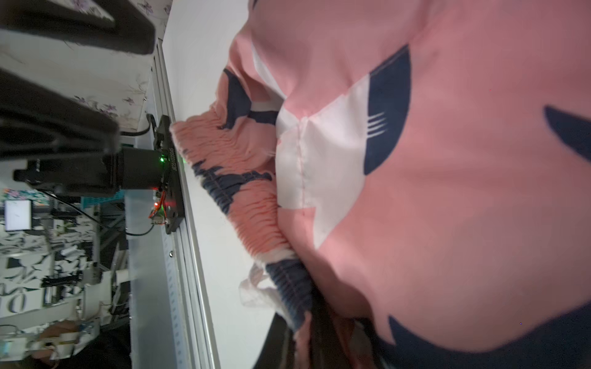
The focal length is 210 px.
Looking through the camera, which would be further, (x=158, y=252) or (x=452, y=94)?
(x=158, y=252)

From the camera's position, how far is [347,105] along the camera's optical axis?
0.282 feet

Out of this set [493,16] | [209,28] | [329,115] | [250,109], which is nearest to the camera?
[493,16]

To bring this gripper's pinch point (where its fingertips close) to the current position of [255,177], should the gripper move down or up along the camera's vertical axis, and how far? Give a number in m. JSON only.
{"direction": "up", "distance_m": 0.054}

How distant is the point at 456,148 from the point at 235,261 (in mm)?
190

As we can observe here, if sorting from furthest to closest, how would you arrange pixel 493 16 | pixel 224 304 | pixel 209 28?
pixel 209 28 > pixel 224 304 > pixel 493 16

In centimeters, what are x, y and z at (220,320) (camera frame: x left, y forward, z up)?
(7.9, 21.8, -13.5)

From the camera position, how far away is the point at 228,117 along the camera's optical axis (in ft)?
0.38

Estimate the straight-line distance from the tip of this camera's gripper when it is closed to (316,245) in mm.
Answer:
30

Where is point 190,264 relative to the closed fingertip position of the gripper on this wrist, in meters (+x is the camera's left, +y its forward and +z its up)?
(0.143, 0.185, -0.052)

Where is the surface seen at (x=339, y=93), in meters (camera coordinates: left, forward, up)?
(-0.019, 0.089, 0.036)

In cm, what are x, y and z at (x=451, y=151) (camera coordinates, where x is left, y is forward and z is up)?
(-4.6, 6.1, 0.9)

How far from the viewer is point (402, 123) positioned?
7.0 centimetres

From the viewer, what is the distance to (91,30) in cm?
9.2

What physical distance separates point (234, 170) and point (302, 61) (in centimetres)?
5.8

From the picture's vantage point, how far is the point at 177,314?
0.31 meters

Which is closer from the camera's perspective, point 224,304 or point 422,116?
point 422,116

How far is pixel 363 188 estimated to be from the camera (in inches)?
3.10

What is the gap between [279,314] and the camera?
7.7cm

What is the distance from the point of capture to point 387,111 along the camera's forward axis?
0.07 meters

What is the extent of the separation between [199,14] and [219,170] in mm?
283

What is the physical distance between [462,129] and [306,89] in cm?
6.3

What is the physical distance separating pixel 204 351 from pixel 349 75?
301 millimetres

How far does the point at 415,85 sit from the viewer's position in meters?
0.07

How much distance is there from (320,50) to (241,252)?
16.4cm

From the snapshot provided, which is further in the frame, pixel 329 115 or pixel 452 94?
pixel 329 115

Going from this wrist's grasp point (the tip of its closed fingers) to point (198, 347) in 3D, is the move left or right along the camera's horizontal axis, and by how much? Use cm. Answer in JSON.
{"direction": "left", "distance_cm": 12.0}
